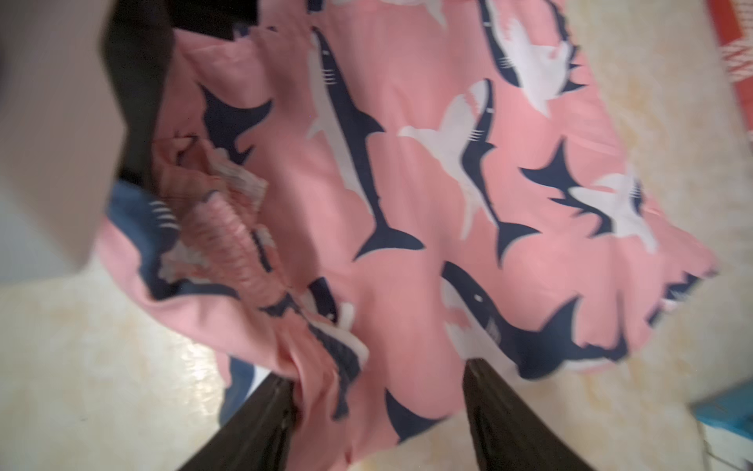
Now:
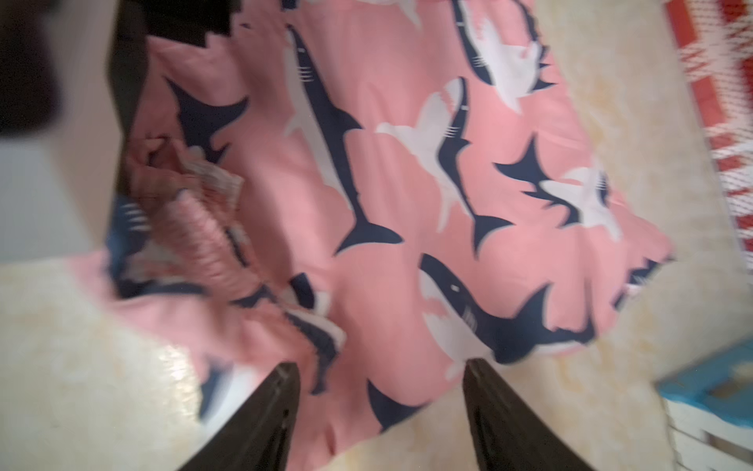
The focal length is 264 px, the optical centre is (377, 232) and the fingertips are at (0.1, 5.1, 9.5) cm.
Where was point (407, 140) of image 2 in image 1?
[430, 144]
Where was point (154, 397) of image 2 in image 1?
[176, 396]
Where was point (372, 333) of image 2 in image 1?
[391, 341]
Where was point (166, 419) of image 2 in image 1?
[187, 418]
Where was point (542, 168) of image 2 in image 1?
[572, 174]
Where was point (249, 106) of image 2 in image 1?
[273, 108]
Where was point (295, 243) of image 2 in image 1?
[316, 247]
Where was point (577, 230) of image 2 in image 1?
[609, 241]
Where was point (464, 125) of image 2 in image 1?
[489, 128]
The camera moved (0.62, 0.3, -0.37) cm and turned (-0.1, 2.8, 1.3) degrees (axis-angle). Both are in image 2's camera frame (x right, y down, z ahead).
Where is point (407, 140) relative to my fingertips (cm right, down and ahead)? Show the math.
Same point in image 1: (430, 144)
Lens distortion: small
With the camera's turn undone = (430, 144) rotated by (0.1, -2.8, -1.3) degrees = (415, 143)
Disparity in x = 415 − 407 = 8 px, too small to triangulate
Depth ≈ 21.6 cm
Right of the camera ≈ 2.5 cm
Down from the camera ≈ -7.0 cm
From the fingertips = (right, down, depth) − fingertips = (2.5, -7.0, 21.6) − (0.1, 5.1, 9.5) = (2.4, -12.1, 12.1) cm
Would closing now pinch that exact spot? no
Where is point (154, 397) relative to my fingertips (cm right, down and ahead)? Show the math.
Same point in image 1: (176, 396)
Lens distortion: small
With the camera's turn undone = (176, 396) rotated by (0.1, -2.8, -1.3) degrees = (159, 407)
Disparity in y = 407 − 397 = 10 px
Pixels from centre = 407 − 232 = 175 px
Depth = (focal length × move down − pixels from centre × move ahead) ÷ disparity = (264 × 0.3 − 175 × (-0.37)) ÷ 10 = (79.2 − (-64.75)) ÷ 10 = 143.95 ÷ 10 = 14.4 cm
Right of the camera ≈ -12.2 cm
Down from the camera ≈ 8.4 cm
From the fingertips = (right, down, depth) − fingertips = (-12.2, 8.4, 14.4) − (0.1, 5.1, 9.5) = (-12.3, 3.3, 4.9) cm
Would closing now pinch that exact spot? no
